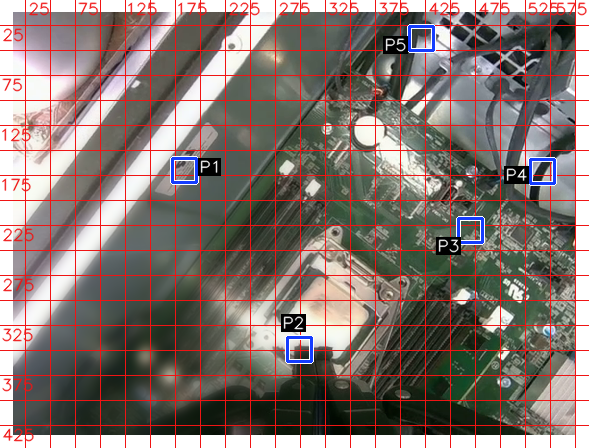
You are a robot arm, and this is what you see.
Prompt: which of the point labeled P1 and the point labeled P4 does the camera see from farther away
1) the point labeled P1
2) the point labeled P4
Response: 2) the point labeled P4

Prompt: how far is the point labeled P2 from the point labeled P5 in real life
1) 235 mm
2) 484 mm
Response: 1) 235 mm

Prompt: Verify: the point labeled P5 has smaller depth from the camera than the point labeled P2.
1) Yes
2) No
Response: 2) No

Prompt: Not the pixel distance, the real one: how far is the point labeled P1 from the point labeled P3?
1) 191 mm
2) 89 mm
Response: 1) 191 mm

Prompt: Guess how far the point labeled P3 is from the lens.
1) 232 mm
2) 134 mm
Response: 1) 232 mm

